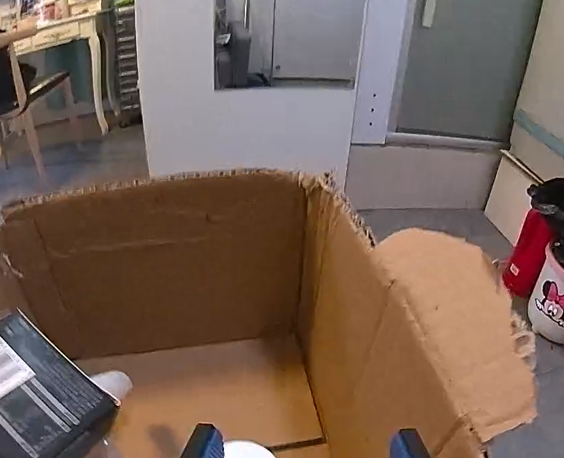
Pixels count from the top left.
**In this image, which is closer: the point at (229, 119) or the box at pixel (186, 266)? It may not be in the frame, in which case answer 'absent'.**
box at pixel (186, 266)

